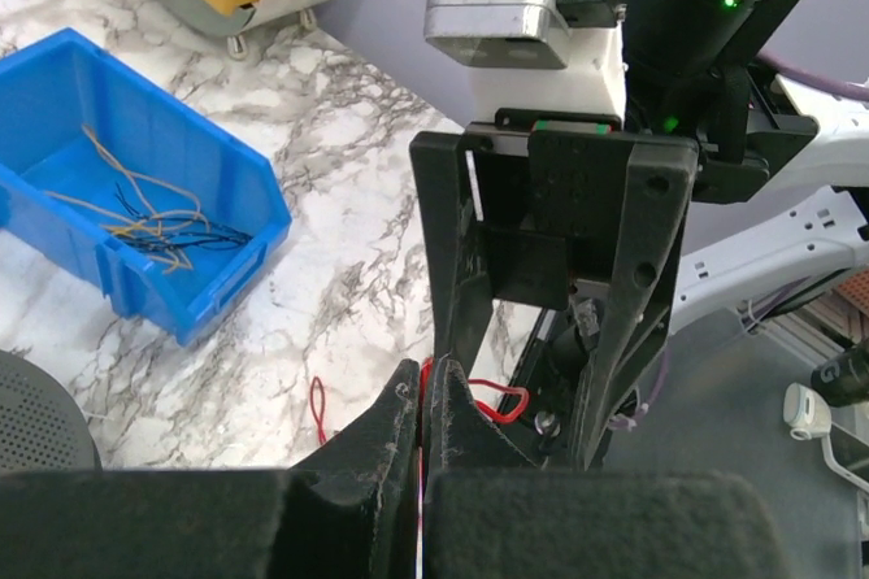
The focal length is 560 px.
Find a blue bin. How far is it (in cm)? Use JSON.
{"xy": [0, 122], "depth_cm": 45.5}
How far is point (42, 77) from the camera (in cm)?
46.8
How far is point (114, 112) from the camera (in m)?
0.514
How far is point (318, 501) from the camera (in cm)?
4.0
